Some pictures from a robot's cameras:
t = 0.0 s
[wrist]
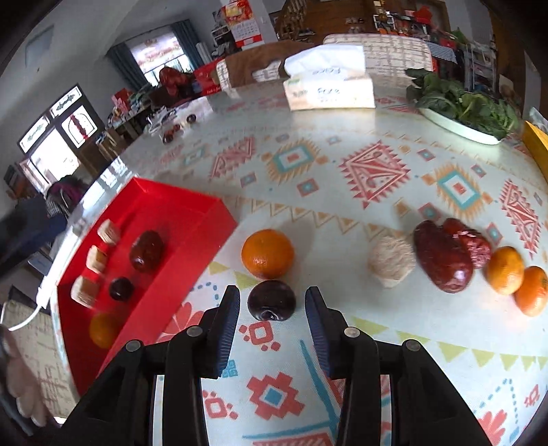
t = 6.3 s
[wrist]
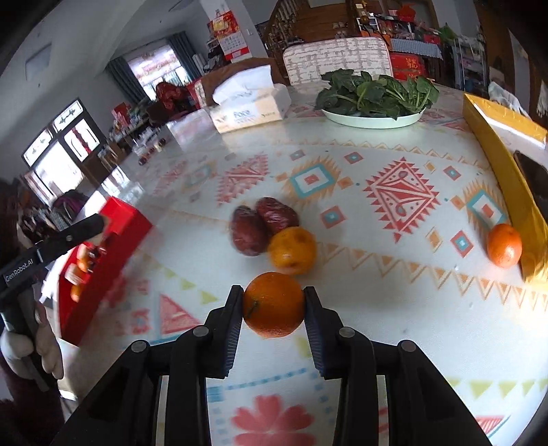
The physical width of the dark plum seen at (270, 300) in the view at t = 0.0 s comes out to 29mm.
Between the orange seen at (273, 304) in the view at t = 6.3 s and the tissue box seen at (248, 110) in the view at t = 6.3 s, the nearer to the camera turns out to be the orange.
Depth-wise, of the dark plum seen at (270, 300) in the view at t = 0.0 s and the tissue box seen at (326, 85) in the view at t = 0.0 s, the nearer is the dark plum.
